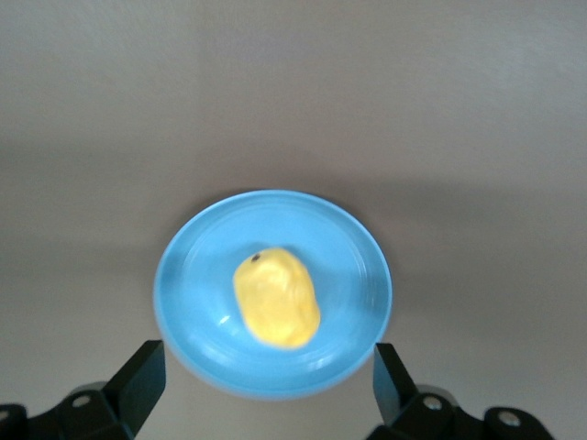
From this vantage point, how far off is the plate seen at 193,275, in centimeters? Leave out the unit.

29.9

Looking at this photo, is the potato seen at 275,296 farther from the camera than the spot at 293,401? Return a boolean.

False

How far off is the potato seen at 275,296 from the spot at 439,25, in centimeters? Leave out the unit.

23.0

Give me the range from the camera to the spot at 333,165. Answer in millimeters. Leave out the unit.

281

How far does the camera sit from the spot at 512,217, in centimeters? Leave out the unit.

29.7

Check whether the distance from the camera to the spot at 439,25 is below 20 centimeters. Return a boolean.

False

